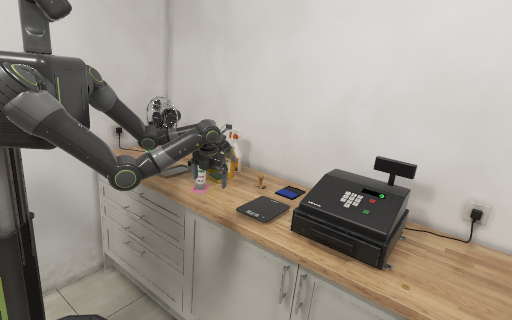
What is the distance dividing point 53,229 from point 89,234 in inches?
9.68

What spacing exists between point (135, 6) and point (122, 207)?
130.6cm

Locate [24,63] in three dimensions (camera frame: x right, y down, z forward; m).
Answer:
(-0.616, -0.257, 0.775)

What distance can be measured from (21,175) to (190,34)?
1414 millimetres

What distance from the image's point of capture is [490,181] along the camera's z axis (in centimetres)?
117.5

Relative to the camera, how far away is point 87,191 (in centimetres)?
196.5

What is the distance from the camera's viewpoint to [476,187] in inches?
47.49

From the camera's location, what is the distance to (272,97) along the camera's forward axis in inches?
67.62

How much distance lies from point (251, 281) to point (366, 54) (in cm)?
116.5

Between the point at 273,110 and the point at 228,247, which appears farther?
the point at 273,110

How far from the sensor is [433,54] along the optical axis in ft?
3.979

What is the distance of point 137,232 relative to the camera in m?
1.803

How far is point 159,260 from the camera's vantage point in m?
1.692

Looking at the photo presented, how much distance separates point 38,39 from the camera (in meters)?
0.861

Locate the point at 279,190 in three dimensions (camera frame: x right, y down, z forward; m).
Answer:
(0.126, 0.163, 1.557)

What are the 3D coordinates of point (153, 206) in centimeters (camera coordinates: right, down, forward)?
(-57.3, 26.0, 162.8)

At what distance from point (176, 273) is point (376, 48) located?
60.46 inches

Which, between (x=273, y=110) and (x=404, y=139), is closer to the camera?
(x=404, y=139)

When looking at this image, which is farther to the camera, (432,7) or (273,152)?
(273,152)

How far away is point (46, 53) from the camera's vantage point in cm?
88.6

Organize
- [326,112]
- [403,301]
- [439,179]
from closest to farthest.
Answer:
[403,301] → [439,179] → [326,112]

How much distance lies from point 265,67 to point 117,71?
0.997 metres

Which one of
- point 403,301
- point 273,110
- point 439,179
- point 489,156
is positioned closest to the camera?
point 403,301
